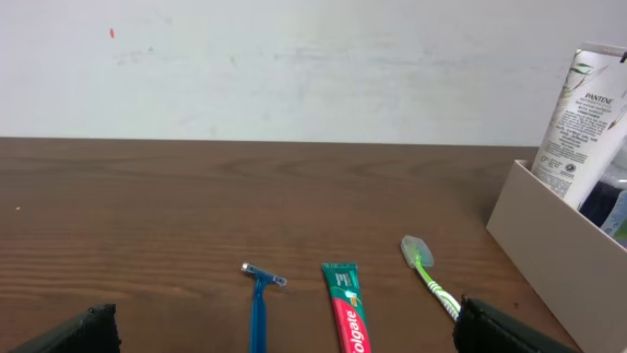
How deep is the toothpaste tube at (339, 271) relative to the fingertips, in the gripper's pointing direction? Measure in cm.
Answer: It's 20.3 cm.
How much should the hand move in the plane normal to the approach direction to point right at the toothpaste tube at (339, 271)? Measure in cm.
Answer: Shift 5.8 cm right and 14.5 cm down.
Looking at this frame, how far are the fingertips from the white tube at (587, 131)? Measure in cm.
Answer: 36.0 cm from the fingertips.
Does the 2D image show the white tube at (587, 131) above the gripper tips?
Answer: Yes.
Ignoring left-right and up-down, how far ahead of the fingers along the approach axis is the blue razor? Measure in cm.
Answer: Something like 19.9 cm.
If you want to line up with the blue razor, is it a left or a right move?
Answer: Left for the blue razor.
